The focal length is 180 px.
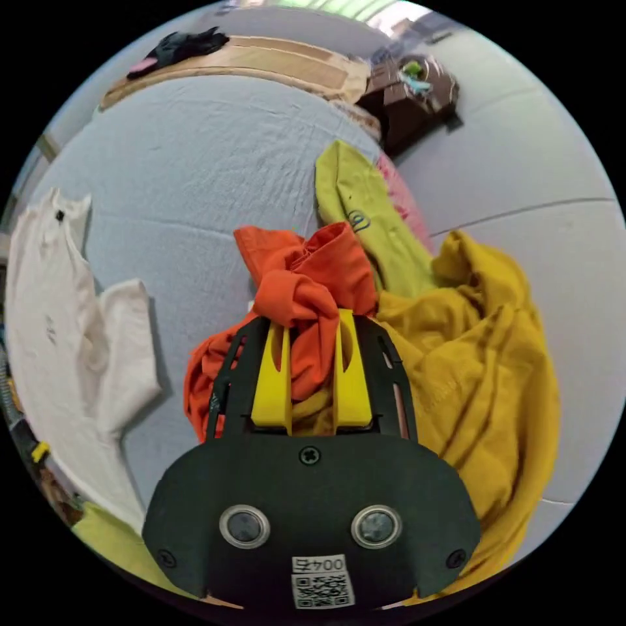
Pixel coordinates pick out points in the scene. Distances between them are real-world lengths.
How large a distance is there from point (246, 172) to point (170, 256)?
6.02 inches

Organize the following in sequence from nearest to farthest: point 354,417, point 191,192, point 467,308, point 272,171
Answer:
point 354,417 < point 467,308 < point 191,192 < point 272,171

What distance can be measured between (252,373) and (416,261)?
208 millimetres

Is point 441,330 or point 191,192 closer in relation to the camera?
point 441,330

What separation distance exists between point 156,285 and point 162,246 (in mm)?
48

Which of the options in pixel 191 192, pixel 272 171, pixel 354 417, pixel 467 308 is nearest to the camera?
pixel 354 417

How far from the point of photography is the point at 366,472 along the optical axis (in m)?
0.040

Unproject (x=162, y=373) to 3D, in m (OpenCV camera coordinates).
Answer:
(-0.186, 0.067, 0.168)

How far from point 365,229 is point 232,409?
205 mm

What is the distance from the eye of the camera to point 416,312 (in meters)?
0.116

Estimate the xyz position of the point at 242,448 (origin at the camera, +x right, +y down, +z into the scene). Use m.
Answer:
(-0.022, 0.040, 0.045)

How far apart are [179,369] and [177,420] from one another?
7.4 cm

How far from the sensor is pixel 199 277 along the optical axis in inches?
7.27

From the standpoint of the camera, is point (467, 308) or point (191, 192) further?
point (191, 192)

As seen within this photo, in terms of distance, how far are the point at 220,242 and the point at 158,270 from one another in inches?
3.33

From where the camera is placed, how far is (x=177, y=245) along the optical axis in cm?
17.1

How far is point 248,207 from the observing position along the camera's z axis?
20.1cm

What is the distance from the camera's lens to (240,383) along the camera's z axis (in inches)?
2.81

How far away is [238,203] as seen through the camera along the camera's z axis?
0.196 metres

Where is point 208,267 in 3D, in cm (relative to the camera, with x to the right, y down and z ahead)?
(-12.6, -6.0, 18.8)

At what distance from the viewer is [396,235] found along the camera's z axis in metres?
0.198

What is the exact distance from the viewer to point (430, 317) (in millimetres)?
111
